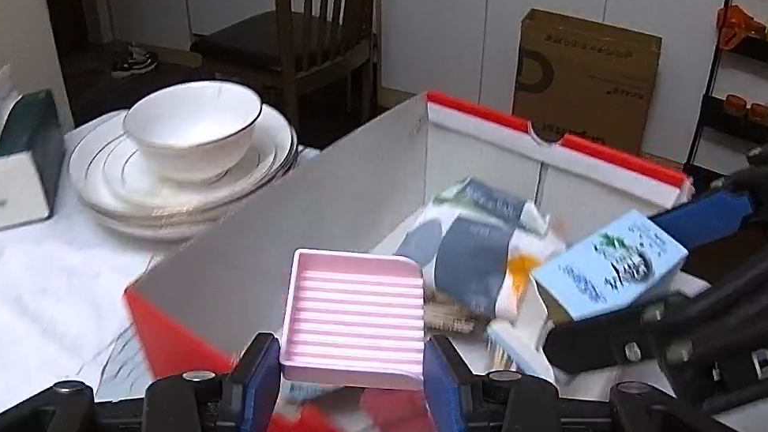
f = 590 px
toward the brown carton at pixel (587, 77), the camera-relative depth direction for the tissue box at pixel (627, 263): farther
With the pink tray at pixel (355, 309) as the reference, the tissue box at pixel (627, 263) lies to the right in the picture.
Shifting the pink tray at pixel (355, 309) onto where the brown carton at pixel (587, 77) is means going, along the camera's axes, 71.5 centimetres right, 42.2 centimetres up and 149.2 centimetres forward.
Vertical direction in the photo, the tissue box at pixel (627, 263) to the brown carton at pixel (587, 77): up.
